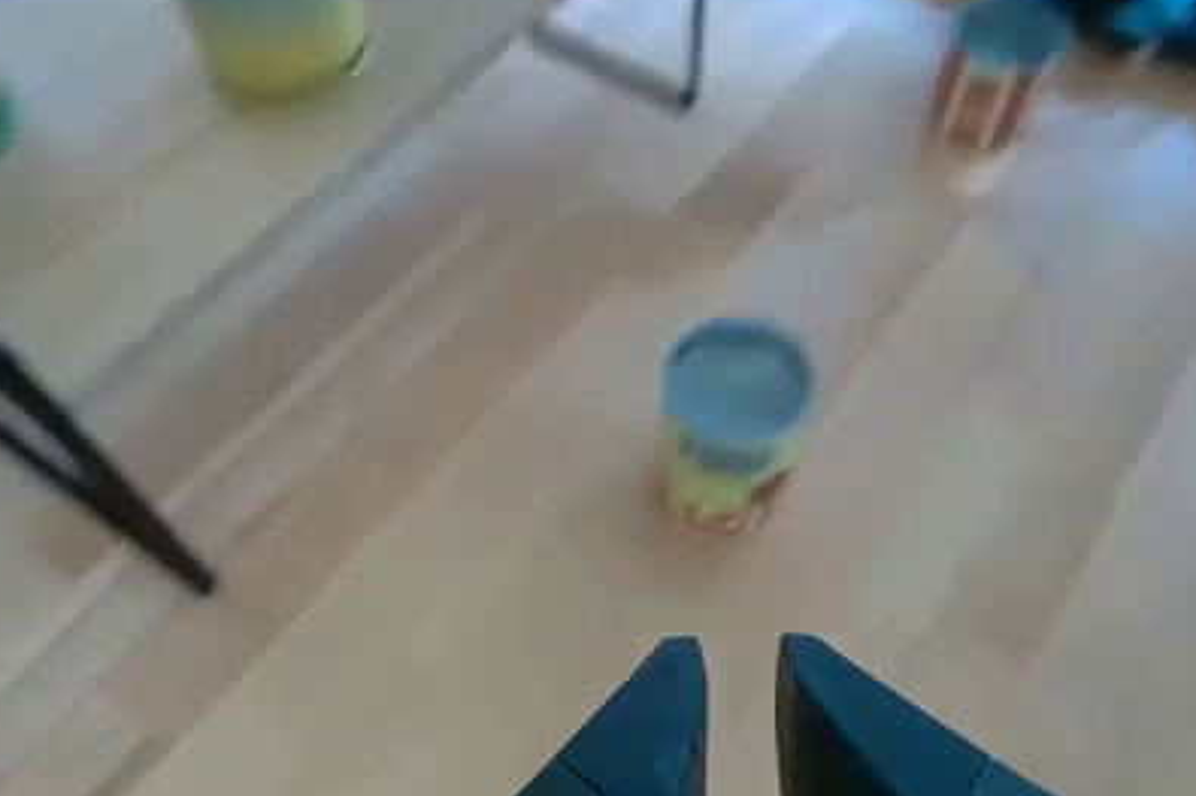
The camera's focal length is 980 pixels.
max dimension of the yellow-green can seen at (740, 382) ... 9.8 cm.
the yellow-green can seen at (740, 382) breadth ... 5.8 cm.
measured distance the yellow-green can seen at (740, 382) to the pink-labelled can seen at (1009, 34) ... 31.7 cm.
farthest of the yellow-green can seen at (740, 382) and the pink-labelled can seen at (1009, 34) ... The pink-labelled can.
